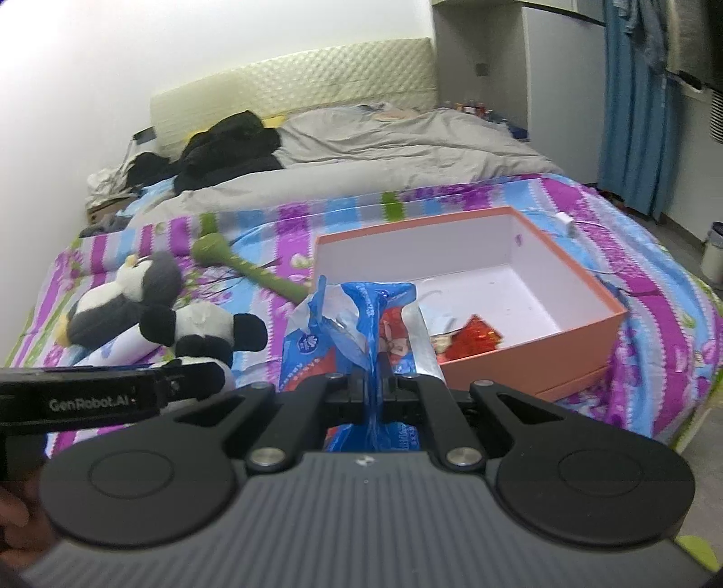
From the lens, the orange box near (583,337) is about 29cm away.
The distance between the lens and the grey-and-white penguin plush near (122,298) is 54cm.
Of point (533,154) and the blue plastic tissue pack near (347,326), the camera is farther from point (533,154).
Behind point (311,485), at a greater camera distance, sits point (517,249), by 50cm.
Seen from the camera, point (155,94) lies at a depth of 161cm.
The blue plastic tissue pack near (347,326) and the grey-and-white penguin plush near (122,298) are 62cm apart.
